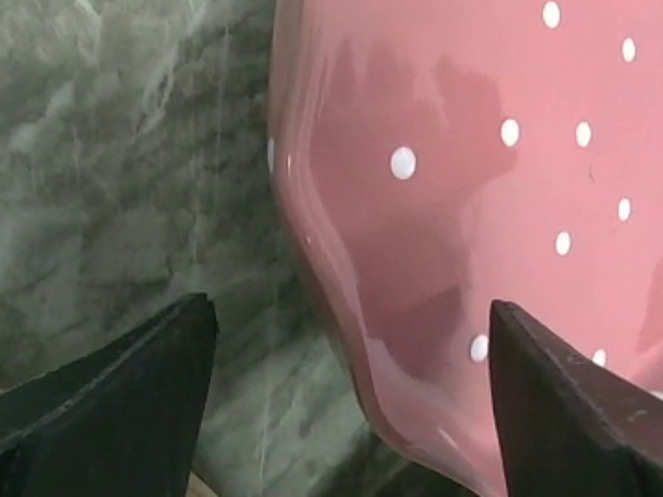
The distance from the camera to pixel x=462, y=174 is 16.0 cm.
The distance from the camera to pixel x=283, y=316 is 19.5 cm.
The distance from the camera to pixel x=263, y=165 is 18.8 cm.
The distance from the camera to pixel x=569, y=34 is 17.8 cm.
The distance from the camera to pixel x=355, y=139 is 14.0 cm.
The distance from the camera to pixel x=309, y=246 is 12.7 cm.
